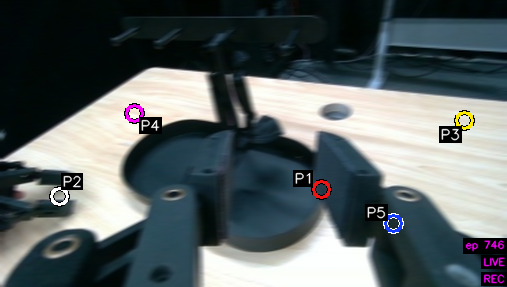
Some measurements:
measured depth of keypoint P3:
14 inches.
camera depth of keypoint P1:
4 inches.
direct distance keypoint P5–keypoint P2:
18 inches.
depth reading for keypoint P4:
22 inches.
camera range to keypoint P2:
15 inches.
